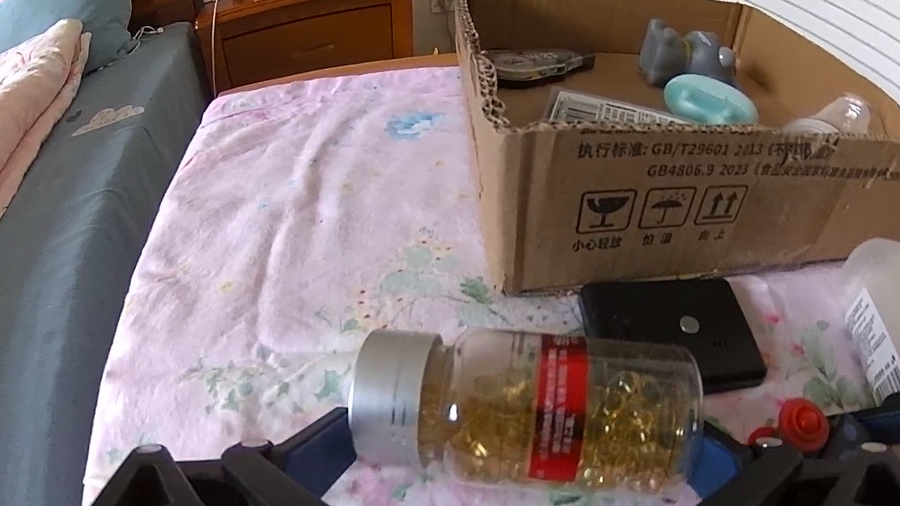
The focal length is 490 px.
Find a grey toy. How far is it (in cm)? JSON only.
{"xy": [668, 54], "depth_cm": 29.3}
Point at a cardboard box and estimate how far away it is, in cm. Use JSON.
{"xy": [577, 201], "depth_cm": 16.2}
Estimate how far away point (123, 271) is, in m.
0.387
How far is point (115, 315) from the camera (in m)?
0.348
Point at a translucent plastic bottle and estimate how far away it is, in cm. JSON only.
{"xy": [496, 406], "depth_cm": 11.5}
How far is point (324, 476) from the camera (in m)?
0.109
